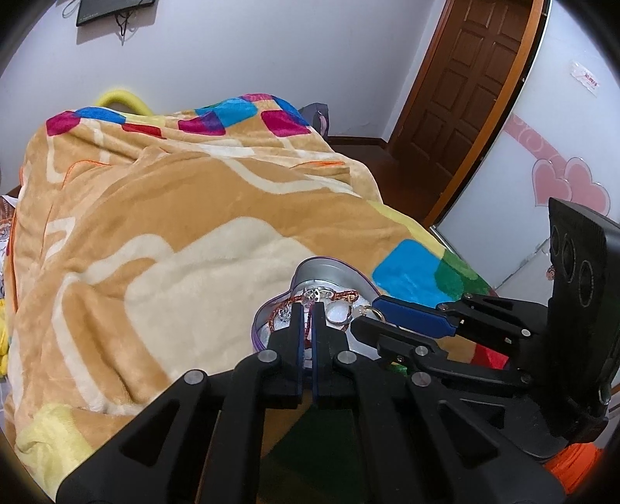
Question: Tell me the distance from the camera to the heart-shaped metal tin @ (333, 271). Give it in cm. No need to be exact. Tell me briefly.
Answer: Maybe 19 centimeters.

Question: Camera-to-surface at (219, 249) range? Give it in cm. No need to be exact. Tell me briefly.
Answer: Close to 20 centimeters.

Question: Please identify which of the surface at (124, 180) and the wooden door @ (457, 85) is nearest the camera. Answer in a sentence.
Answer: The nearer one is the surface at (124, 180).

Question: Tell me the distance from the viewpoint to the surface at (222, 190). Give it in cm. No need to be exact. Answer in a sentence.
Answer: Its depth is about 23 centimeters.

